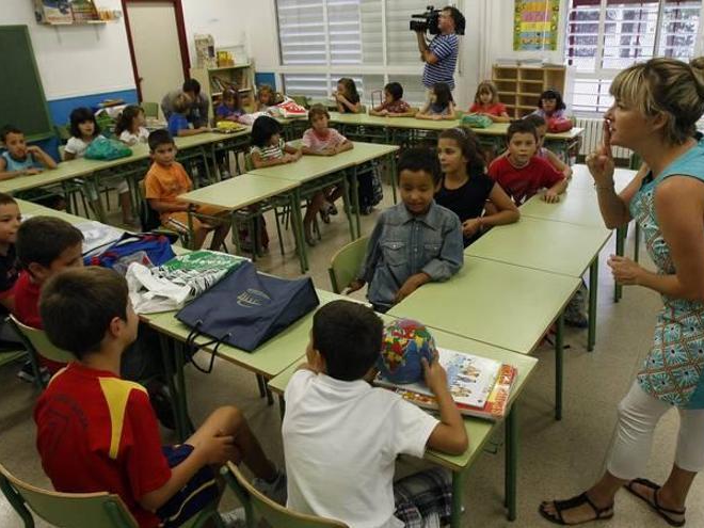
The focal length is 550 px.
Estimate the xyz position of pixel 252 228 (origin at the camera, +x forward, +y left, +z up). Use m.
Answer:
(4.46, 0.79, 0.28)

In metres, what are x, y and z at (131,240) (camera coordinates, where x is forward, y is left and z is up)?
(2.61, 1.01, 0.11)

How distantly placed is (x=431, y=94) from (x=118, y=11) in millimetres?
4362

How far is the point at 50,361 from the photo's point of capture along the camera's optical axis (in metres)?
2.38

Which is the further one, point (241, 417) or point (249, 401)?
point (249, 401)

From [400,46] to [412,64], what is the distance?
33 centimetres

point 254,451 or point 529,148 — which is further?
point 529,148

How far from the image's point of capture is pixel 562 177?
3394 millimetres

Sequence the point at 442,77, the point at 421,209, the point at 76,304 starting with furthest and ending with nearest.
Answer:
the point at 442,77 > the point at 421,209 > the point at 76,304

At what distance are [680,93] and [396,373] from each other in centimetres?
101

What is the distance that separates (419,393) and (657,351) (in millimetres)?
727

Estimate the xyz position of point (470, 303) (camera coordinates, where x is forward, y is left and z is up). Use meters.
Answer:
(2.08, -0.45, -0.15)

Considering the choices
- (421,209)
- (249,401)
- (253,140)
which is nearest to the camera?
(421,209)

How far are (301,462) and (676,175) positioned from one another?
1.15 meters

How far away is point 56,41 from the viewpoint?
697 centimetres

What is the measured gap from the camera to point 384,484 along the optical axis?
1.31 m

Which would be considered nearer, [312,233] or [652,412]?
[652,412]

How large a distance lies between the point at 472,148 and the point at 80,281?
1.98 m

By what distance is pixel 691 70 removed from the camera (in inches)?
52.3

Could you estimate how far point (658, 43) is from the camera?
625 centimetres

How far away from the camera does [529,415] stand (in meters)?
2.51

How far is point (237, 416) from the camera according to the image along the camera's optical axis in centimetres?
189

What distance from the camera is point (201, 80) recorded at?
338 inches
